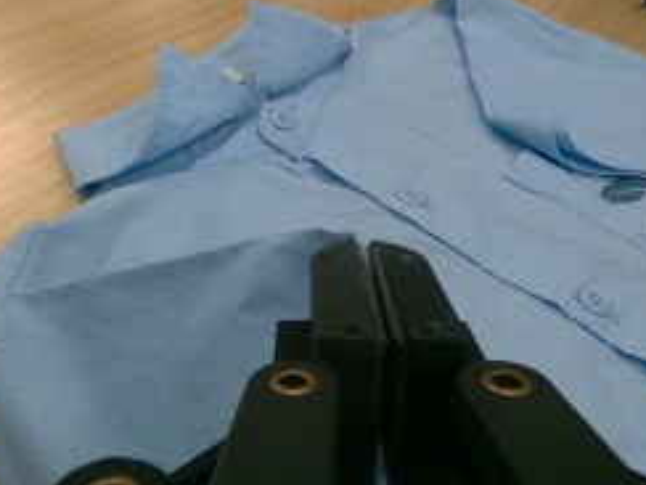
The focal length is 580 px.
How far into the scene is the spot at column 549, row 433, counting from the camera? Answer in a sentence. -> Measured from the camera, the spot at column 549, row 433 is 6.3cm away.
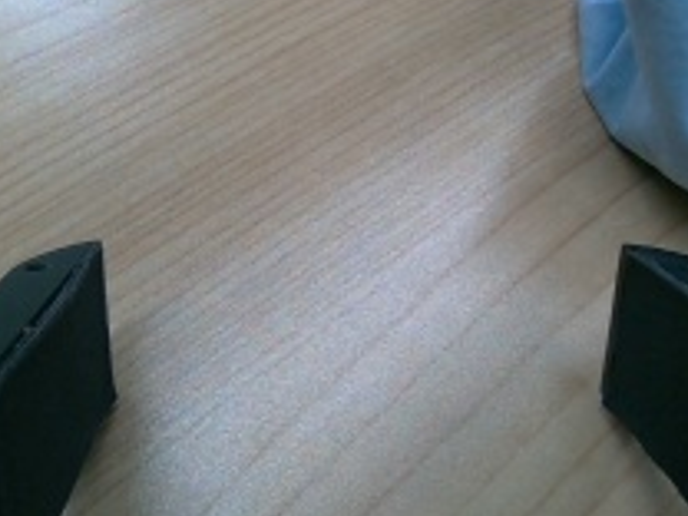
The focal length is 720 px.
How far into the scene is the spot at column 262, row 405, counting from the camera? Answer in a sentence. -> Measured from the camera, the spot at column 262, row 405 is 10.1cm away.
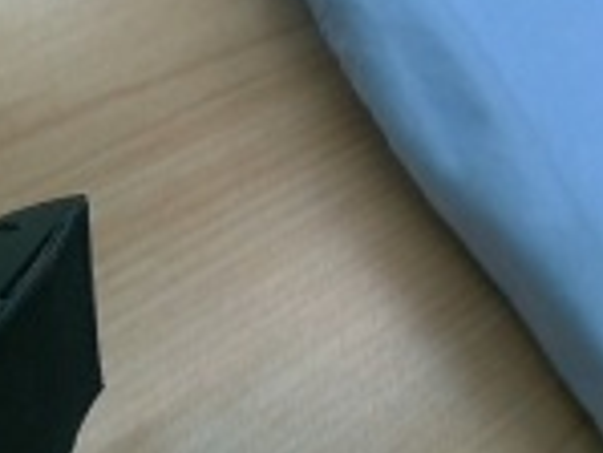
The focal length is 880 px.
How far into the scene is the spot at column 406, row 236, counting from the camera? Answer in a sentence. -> Measured from the camera, the spot at column 406, row 236 is 14.9cm away.
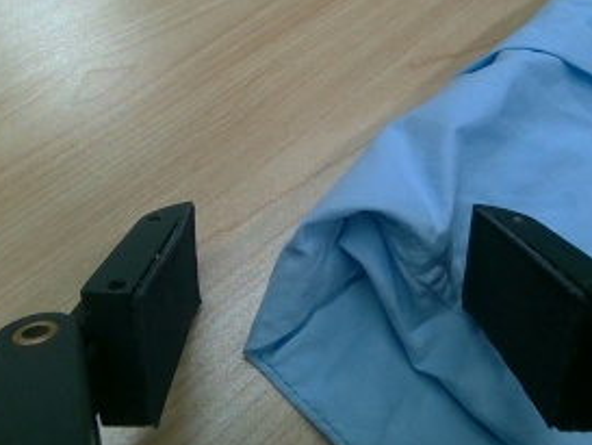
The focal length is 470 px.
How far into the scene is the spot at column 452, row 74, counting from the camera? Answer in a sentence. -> Measured from the camera, the spot at column 452, row 74 is 15.0cm away.
